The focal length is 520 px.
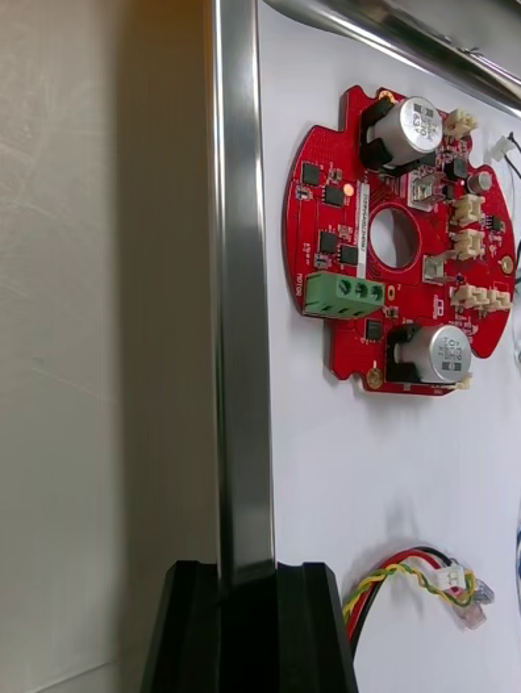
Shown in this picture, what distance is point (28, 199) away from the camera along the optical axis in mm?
103

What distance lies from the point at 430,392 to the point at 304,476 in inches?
2.06

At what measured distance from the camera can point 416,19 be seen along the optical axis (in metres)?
0.17

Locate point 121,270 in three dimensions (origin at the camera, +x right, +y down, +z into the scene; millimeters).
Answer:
(-31, -17, 115)

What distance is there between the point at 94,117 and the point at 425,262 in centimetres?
10.4

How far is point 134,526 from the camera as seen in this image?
0.12 m

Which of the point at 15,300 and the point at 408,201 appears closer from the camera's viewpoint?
the point at 15,300

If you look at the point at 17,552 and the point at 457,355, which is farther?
the point at 457,355

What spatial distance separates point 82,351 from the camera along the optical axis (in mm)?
109

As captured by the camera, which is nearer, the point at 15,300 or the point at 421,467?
the point at 15,300

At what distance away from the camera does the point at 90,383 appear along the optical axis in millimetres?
110

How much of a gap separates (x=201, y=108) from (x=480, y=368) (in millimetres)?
138

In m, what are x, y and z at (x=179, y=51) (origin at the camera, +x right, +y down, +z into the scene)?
(-0.020, -0.073, 0.125)

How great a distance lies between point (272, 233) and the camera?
139 millimetres

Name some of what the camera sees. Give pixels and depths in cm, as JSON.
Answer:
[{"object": "round red circuit board", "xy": [332, 236], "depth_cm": 14.6}]

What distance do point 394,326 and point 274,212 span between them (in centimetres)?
5.0

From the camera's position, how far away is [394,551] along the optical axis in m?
0.17

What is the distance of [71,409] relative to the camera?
0.354ft
